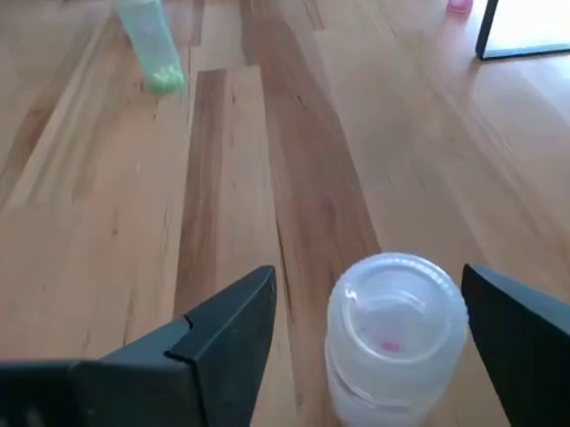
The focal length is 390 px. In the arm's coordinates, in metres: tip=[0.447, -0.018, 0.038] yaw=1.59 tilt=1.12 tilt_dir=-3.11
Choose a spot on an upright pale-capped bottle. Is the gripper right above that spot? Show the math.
Upright pale-capped bottle: at (397, 320)
Spot straight below the gripper: (377, 280)
Gap right in the picture ≈ 0.004 m
Gap up in the picture ≈ -0.017 m
Picture right, in the arm's axes = (cos(yaw), sin(yaw)) = (cos(1.59), sin(1.59)) = (-0.019, 1.000)
Picture up, in the arm's axes = (-sin(yaw), cos(yaw)) = (-1.000, -0.019)
Move = gap right * picture right + gap up * picture up = 0.004 * (-0.019, 1.000) + (-0.017) * (-1.000, -0.019) = (0.017, 0.004) m
Goal = tip + move = (0.447, -0.018) + (0.017, 0.004) = (0.464, -0.014) m
Length of the move = sqrt(0.017^2 + 0.004^2) = 0.017 m
Lined up (within 0.02 m)? 0.017 < 0.02, so yes
